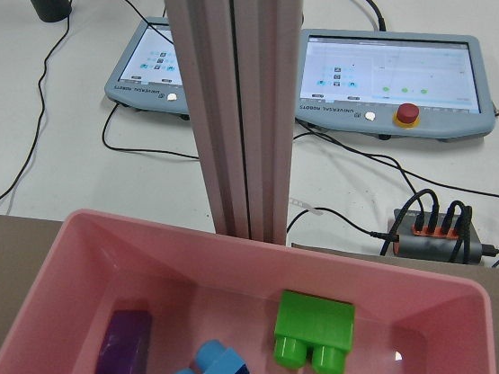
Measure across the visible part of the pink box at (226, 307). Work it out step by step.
Real size ~ 32.8 cm
Endpoints: (22, 307), (490, 307)
Size in pixels = 490 - 22 = 468 px
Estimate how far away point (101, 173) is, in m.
0.635
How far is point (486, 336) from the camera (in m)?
0.270
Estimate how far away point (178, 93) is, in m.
0.672
